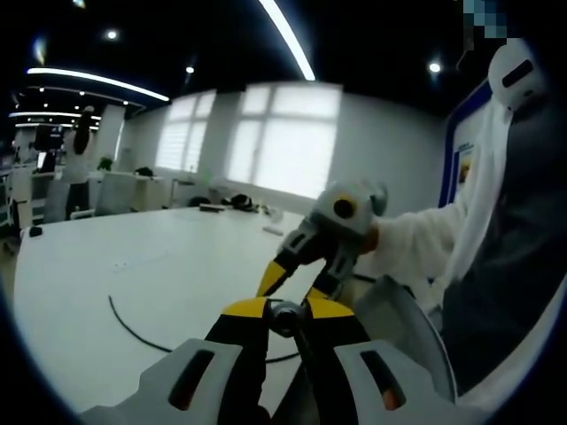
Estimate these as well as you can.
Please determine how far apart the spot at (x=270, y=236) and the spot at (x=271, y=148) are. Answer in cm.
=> Approx. 184.0 centimeters
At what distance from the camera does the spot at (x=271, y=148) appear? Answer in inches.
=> Approx. 102.9 inches
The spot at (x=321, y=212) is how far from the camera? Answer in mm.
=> Approx. 223 millimeters
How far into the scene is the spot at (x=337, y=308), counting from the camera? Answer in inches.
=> Approx. 3.5 inches
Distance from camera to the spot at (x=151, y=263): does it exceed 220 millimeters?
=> Yep
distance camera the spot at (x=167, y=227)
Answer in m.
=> Approx. 0.870 meters
